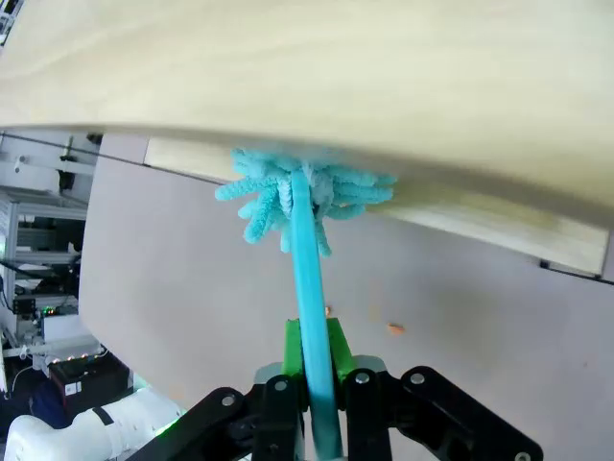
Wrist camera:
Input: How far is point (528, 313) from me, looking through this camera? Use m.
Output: 0.309 m
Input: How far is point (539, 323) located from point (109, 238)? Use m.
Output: 0.719 m
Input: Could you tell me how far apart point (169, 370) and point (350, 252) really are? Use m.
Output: 0.380 m
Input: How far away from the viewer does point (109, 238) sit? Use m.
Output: 0.616 m
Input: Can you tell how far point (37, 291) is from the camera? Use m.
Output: 1.684 m
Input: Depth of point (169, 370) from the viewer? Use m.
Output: 0.532 m
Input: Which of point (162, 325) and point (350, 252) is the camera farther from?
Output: point (162, 325)
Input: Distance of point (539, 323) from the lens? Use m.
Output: 0.302 m
